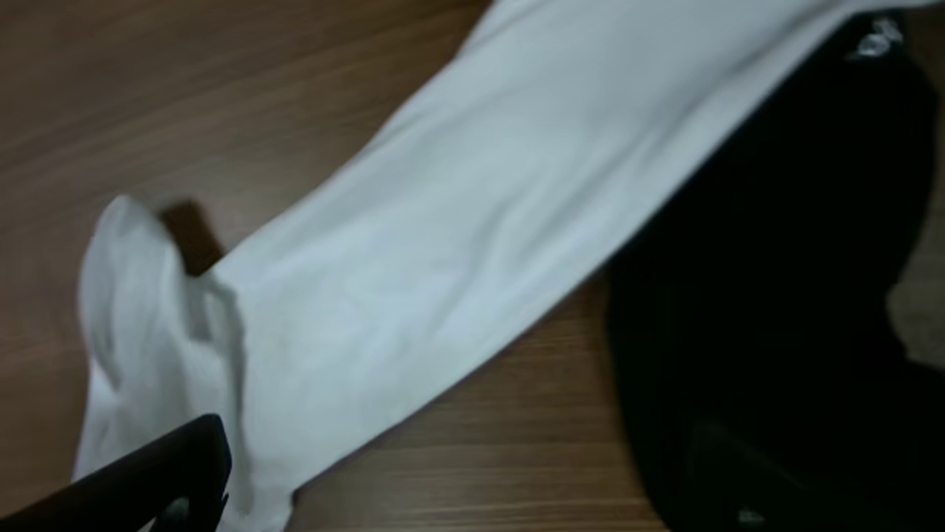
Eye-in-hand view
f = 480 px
[request] Which way should the gripper drift, left or right, to bump into the black garment @ (x=786, y=413)?
[reply] right
[request] Should someone behind the camera, looking the same way, grab the black garment @ (x=786, y=413) with their right or left hand to avoid reaching across their body?
[reply] right
